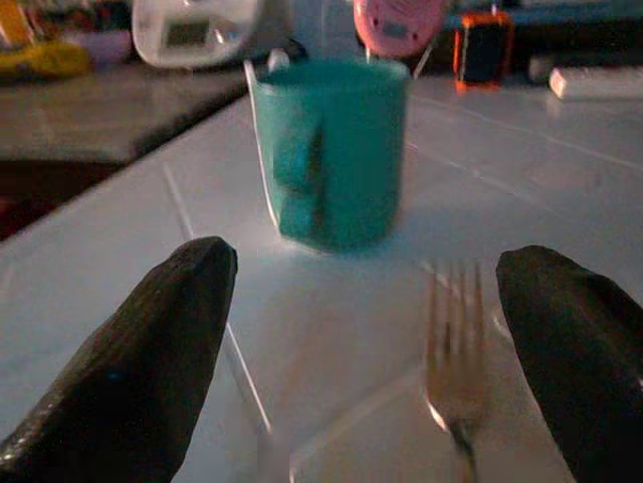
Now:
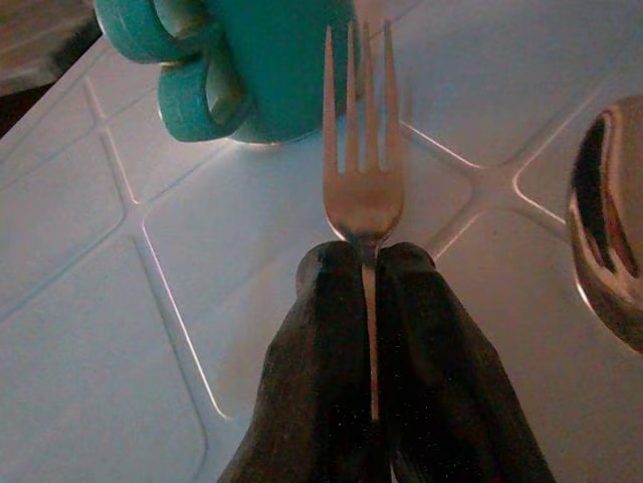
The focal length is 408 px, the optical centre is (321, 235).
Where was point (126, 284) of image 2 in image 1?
hidden
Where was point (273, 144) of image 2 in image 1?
[325, 253]
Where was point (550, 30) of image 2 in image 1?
[522, 224]
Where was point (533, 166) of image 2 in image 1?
hidden
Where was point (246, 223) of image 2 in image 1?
[302, 303]
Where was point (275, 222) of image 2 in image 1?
[325, 306]
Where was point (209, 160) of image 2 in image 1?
[273, 254]
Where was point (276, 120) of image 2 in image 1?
[335, 238]
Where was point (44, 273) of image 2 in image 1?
hidden
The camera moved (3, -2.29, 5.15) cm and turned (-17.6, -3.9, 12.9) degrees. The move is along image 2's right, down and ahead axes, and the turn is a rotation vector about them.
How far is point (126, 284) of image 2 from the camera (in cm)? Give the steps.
Match in image 1: hidden, so can't triangulate
Depth by eye ≈ 13.6 cm
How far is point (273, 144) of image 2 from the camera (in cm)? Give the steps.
Match in image 1: (325, 253)
Lens distortion: small
With the camera's turn undone = (325, 253) rotated by (17.6, 3.9, -12.9) degrees = (343, 121)
Parallax in x = 343 − 273 = 70 px
Pixels from centre = 343 − 321 = 22 px
Depth = (focal length × move right − pixels from centre × move ahead) ÷ parallax = (408 × 3 − 22 × 5.15) ÷ 70 = (1224 − 113.3) ÷ 70 = 1110.7 ÷ 70 = 15.9 cm
